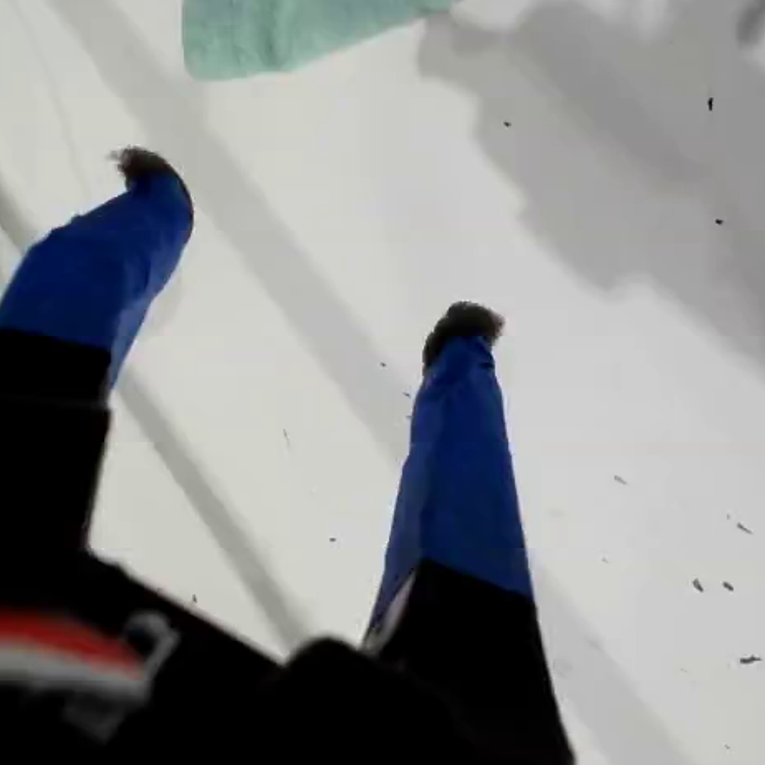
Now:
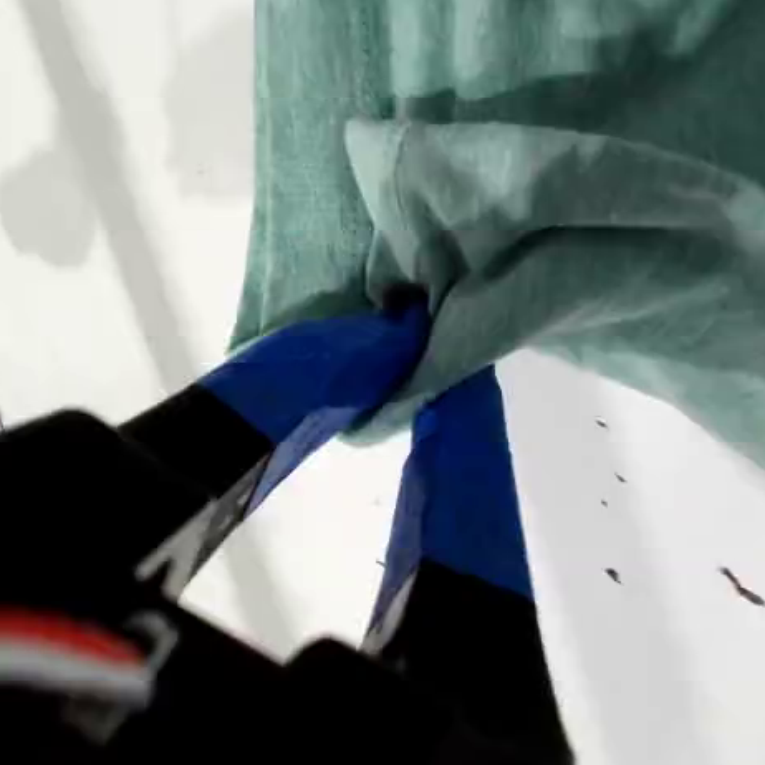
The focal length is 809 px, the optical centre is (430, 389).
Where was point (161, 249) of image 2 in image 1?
[135, 365]
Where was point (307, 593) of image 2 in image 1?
[301, 602]
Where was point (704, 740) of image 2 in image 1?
[548, 560]
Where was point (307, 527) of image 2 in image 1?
[277, 536]
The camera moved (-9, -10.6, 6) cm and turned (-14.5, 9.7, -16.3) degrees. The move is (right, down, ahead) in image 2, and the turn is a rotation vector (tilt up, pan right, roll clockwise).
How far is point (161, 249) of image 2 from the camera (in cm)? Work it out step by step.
Match in image 1: (135, 365)
Lens distortion: small
Corrected for the turn = (135, 365) rotated by (14.5, -9.7, 16.3) degrees = (0, 28)
Parallax in y = 28 - 249 = -221 px
Pixels from centre = 28 - 389 = -361 px
Depth = (focal length * move down - pixels from centre * move ahead) / parallax = (809 * (-10.6) - (-361) * 6) / (-221) = (-8575.4 - (-2166)) / (-221) = -6409.4 / (-221) = 29.0 cm
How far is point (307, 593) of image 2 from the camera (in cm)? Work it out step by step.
Match in image 1: (301, 602)
Lens distortion: small
Corrected for the turn = (301, 602) rotated by (14.5, -9.7, 16.3) degrees = (135, 335)
Parallax in y = 335 - 593 = -258 px
Pixels from centre = 335 - 389 = -54 px
Depth = (focal length * move down - pixels from centre * move ahead) / parallax = (809 * (-10.6) - (-54) * 6) / (-258) = (-8575.4 - (-324)) / (-258) = -8251.4 / (-258) = 32.0 cm
